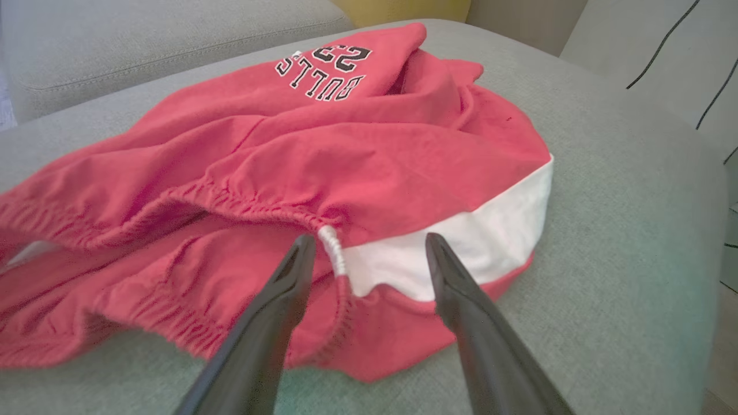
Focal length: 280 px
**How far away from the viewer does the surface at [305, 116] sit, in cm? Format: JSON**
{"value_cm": 14.5}

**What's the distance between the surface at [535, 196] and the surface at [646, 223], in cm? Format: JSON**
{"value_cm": 11.8}

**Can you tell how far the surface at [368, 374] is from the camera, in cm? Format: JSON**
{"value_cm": 11.2}

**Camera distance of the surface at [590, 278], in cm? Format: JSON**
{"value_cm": 16.1}

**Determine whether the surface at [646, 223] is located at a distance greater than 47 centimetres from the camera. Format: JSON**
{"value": false}

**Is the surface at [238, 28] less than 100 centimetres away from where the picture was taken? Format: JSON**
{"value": true}

